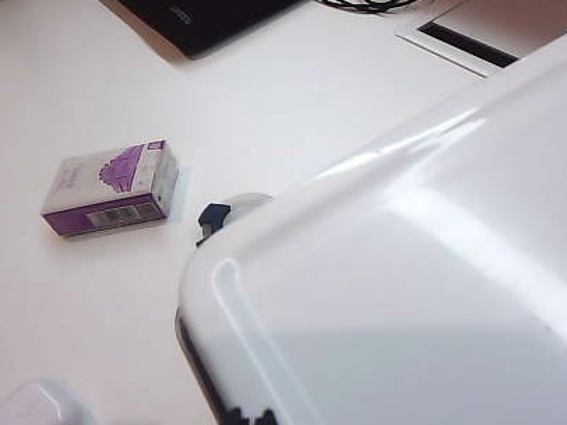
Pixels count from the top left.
Grasp planning: width of the white-and-purple box? ~55 mm
